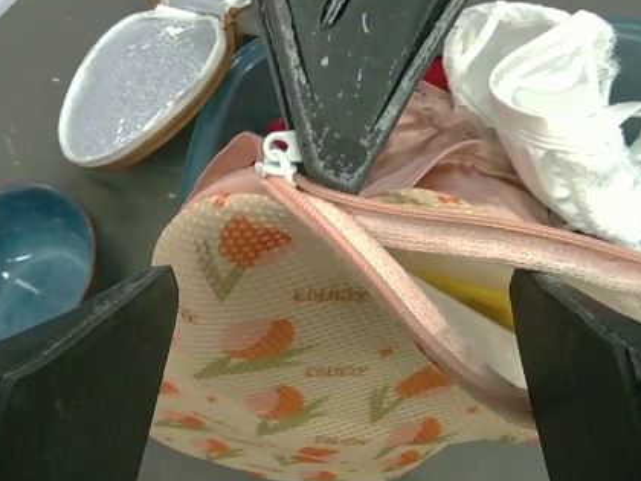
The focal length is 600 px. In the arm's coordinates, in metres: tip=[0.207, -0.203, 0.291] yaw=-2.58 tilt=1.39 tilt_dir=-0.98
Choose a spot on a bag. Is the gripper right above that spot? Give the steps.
Bag: at (347, 347)
Spot straight below the gripper: (339, 280)
Offset right in the image ~ -0.003 m
Offset up in the image ~ -0.008 m
Image right, in the arm's axes = (cos(yaw), sin(yaw)) = (cos(-2.58), sin(-2.58)) = (-0.846, -0.533)
Image up, in the arm's axes = (-sin(yaw), cos(yaw)) = (0.533, -0.846)
Move = offset right * image right + offset up * image up = -0.003 * (-0.846, -0.533) + (-0.008) * (0.533, -0.846) = (-0.002, 0.008) m
New position = tip + move = (0.207, -0.203) + (-0.002, 0.008) = (0.205, -0.195) m
Length of the move = sqrt((-0.002)**2 + 0.008**2) = 0.008 m
Lined up (within 0.02 m)? 0.008 < 0.02, so yes
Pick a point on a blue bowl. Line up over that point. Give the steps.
Blue bowl: at (8, 263)
Spot straight below the gripper: (339, 280)
Offset right in the image ~ -0.293 m
Offset up in the image ~ 0.126 m
Image right, in the arm's axes = (cos(yaw), sin(yaw)) = (cos(-2.58), sin(-2.58)) = (-0.846, -0.533)
Image up, in the arm's axes = (-sin(yaw), cos(yaw)) = (0.533, -0.846)
Move = offset right * image right + offset up * image up = -0.293 * (-0.846, -0.533) + 0.126 * (0.533, -0.846) = (0.315, 0.050) m
New position = tip + move = (0.207, -0.203) + (0.315, 0.050) = (0.522, -0.153) m
Length of the move = sqrt(0.315**2 + 0.050**2) = 0.319 m
Lined up before moving (within 0.02 m)? 0.319 >= 0.02, so no
